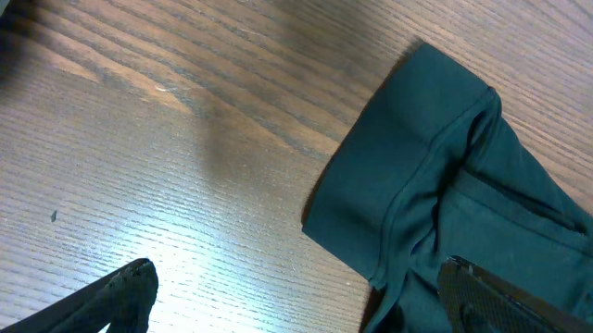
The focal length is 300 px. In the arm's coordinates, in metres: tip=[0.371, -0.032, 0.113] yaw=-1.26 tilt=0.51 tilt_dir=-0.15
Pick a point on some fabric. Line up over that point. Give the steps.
Fabric: pixel (437, 191)
Going straight down, the gripper lands at: (255, 214)
Offset right in the picture ~ 0.149 m
Offset up in the picture ~ 0.015 m
Picture right, in the arm's axes = (cos(yaw), sin(yaw)) = (cos(-1.26), sin(-1.26)) = (0.306, -0.952)
Picture up, in the arm's axes = (-sin(yaw), cos(yaw)) = (0.952, 0.306)
Move = offset right * picture right + offset up * picture up = 0.149 * (0.306, -0.952) + 0.015 * (0.952, 0.306) = (0.060, -0.137) m
New position = tip + move = (0.371, -0.032) + (0.060, -0.137) = (0.431, -0.169) m
Length of the move = sqrt(0.060**2 + (-0.137)**2) = 0.150 m
Lined up already (within 0.02 m)? 0.150 >= 0.02, so no
